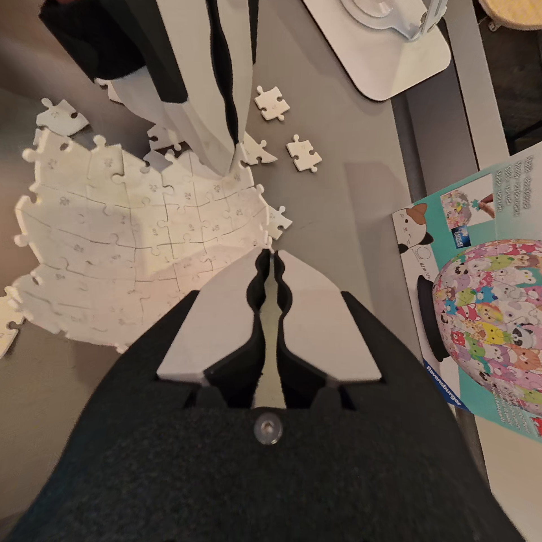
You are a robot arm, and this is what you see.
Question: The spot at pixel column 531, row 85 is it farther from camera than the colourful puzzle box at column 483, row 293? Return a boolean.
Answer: True

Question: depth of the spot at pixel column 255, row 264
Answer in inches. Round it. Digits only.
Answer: 4

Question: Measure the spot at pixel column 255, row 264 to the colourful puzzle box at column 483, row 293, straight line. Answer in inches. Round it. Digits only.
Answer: 7

